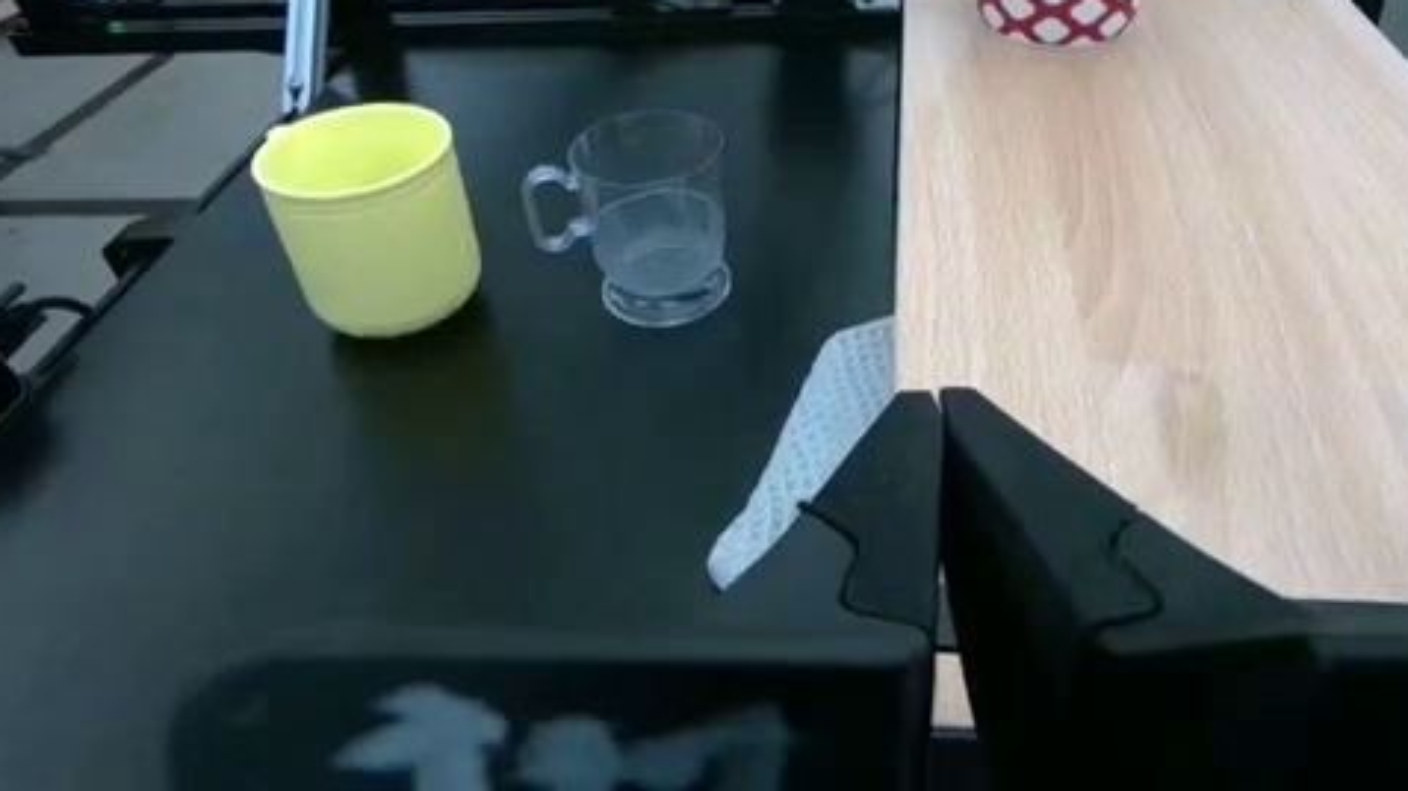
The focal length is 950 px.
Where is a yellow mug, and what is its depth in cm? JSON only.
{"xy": [370, 216], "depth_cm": 42.1}
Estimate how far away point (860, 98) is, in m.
0.667
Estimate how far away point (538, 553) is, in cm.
36.6
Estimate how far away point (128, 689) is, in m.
0.323
